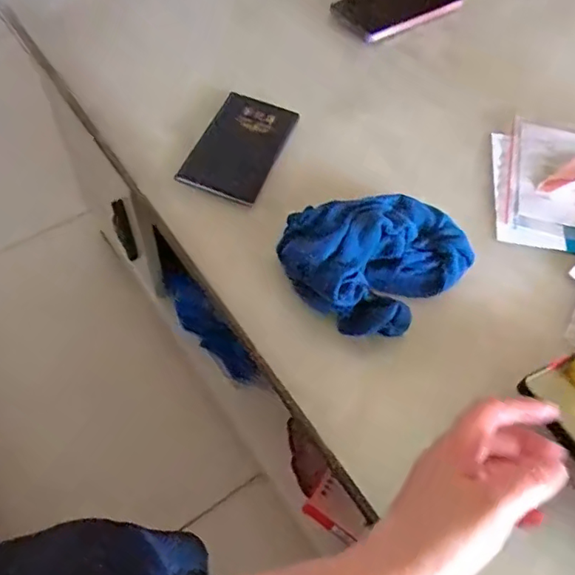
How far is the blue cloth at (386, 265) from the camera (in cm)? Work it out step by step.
Edge pixels: (276, 252), (475, 254)
True size ≈ 16.8 cm
Size in pixels = √((475 - 276)² + (254 - 252)²) = 199 px
Focal length ≈ 560 px
Depth = focal length · true size / size in pixels = 560 · 16.8 / 199 = 47.3 cm
